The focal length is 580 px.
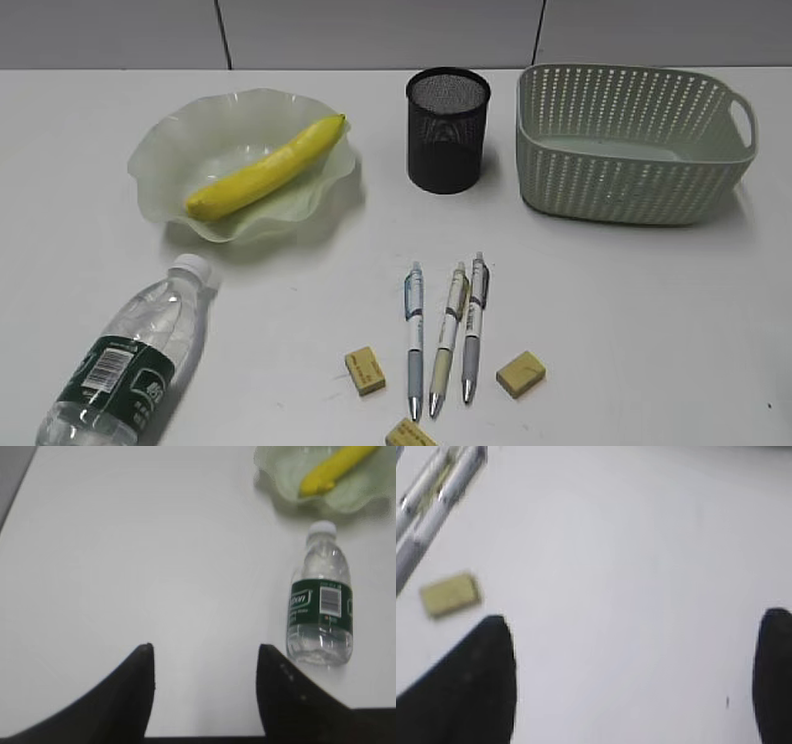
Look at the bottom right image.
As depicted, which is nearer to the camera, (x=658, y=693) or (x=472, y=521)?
(x=658, y=693)

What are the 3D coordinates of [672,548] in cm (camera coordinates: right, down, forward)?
(4.9, -2.9, 36.1)

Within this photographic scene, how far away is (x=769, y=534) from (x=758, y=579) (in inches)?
1.19

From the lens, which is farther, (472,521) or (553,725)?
(472,521)

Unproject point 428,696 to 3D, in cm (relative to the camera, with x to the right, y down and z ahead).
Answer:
(-2.4, 1.4, 9.0)

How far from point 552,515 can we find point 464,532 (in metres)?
0.06

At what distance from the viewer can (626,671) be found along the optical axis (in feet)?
1.14

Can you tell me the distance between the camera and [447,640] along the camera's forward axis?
367mm

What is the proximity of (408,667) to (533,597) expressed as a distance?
84 mm

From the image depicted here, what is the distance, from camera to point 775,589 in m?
0.35

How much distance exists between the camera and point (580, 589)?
362 mm

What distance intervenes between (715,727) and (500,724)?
24.5 centimetres

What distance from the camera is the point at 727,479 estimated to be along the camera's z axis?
1.198 ft

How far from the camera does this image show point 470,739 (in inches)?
3.76

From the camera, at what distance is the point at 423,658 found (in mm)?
366

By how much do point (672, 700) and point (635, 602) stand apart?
6.1cm

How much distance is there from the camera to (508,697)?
0.12 m

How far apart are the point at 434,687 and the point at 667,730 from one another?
26.4 centimetres

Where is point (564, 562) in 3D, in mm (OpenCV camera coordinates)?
(-19, -21, 367)

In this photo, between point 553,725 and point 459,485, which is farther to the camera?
point 459,485

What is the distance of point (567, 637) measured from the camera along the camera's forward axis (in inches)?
14.07
